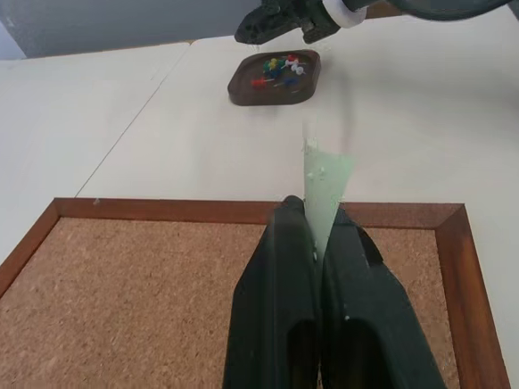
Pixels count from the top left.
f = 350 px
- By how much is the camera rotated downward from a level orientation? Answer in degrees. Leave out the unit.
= 43
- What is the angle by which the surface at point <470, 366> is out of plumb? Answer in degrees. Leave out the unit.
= 87
